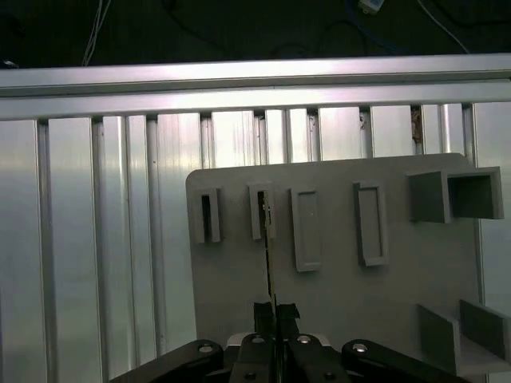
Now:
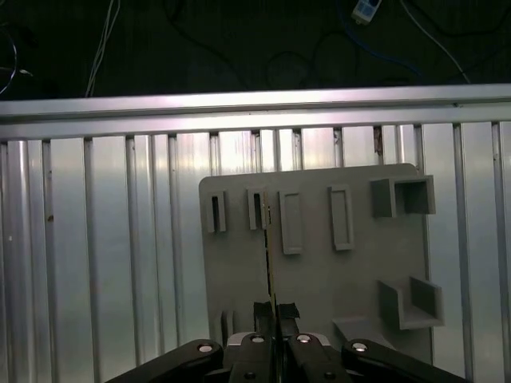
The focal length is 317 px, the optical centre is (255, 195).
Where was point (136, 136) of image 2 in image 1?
[106, 118]
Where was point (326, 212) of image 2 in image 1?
[352, 216]
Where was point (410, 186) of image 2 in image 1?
[462, 182]
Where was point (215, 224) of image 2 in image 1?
[206, 232]
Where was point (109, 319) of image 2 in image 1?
[70, 355]
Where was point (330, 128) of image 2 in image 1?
[356, 108]
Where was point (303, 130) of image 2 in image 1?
[321, 110]
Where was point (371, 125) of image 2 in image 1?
[408, 104]
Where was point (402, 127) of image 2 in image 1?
[446, 107]
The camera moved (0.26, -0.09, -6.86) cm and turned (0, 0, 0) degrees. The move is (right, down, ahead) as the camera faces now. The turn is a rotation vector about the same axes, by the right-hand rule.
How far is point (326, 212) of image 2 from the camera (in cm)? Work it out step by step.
Same point in image 1: (352, 216)
Lens distortion: small
Without the rotation = (352, 216) rotated by (0, 0, 0) degrees = (352, 216)
Disparity in x = 352 − 326 = 26 px
Pixels from centre = 352 − 255 = 97 px
Depth = (focal length × move right − pixels from centre × move ahead) / disparity = (317 × 0.26 − 97 × (-6.86)) / 26 = (82.42 − (-665.42)) / 26 = 747.84 / 26 = 28.8 cm
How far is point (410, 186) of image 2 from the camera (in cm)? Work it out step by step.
Same point in image 1: (462, 182)
Lens distortion: small
Without the rotation = (462, 182) rotated by (0, 0, 0) degrees = (462, 182)
Disparity in x = 462 − 410 = 52 px
Pixels from centre = 462 − 255 = 207 px
Depth = (focal length × move right − pixels from centre × move ahead) / disparity = (317 × 0.26 − 207 × (-6.86)) / 52 = (82.42 − (-1420.02)) / 52 = 1502.44 / 52 = 28.9 cm
